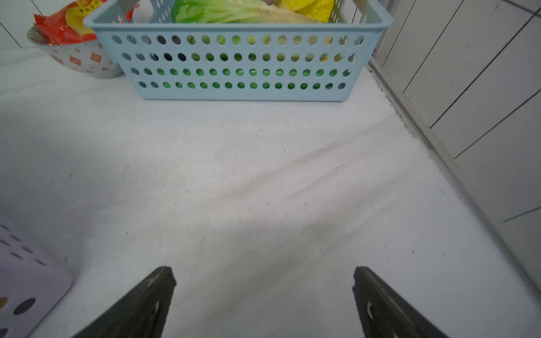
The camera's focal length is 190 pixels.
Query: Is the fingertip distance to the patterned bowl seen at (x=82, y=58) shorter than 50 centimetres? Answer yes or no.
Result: Yes.
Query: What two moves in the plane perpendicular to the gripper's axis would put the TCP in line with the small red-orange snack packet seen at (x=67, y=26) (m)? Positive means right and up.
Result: [-0.251, 0.132]
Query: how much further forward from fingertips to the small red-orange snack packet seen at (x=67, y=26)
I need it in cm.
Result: 22.5
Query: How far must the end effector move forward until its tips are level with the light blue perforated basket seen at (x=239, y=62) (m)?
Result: 0.166
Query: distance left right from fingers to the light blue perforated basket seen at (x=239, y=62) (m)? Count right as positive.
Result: -0.027
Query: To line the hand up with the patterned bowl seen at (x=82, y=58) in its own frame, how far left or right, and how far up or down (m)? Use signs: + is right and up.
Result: [-0.220, 0.097]
